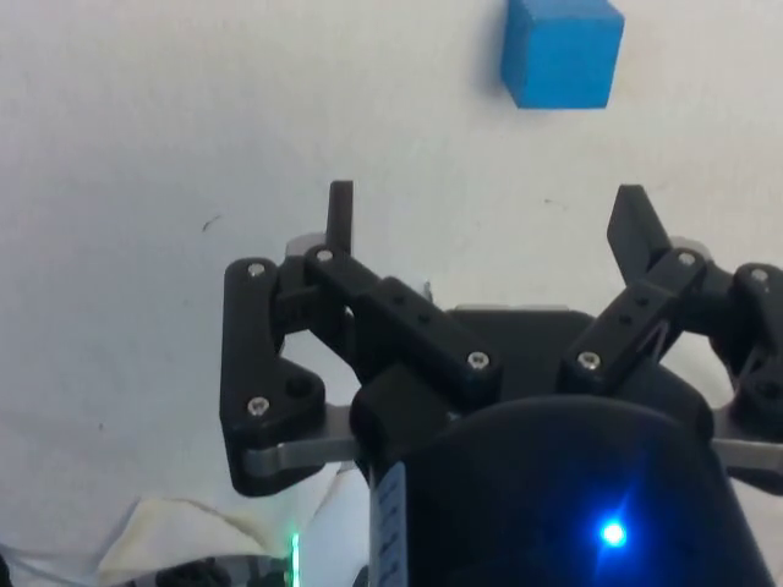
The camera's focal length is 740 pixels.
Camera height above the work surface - 43.1 cm
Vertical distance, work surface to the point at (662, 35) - 0.0 cm
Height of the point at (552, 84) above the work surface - 5.1 cm
